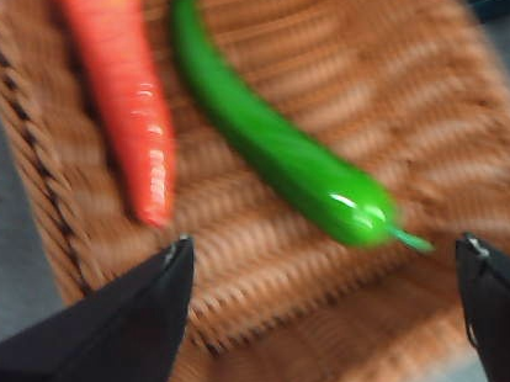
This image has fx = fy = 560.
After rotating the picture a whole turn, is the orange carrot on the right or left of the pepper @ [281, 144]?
Left.
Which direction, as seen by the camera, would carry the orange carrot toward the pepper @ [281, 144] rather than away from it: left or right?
Right.
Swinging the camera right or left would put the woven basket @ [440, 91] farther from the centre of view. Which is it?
Left.
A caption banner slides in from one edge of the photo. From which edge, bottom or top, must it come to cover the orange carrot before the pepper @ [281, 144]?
Top.
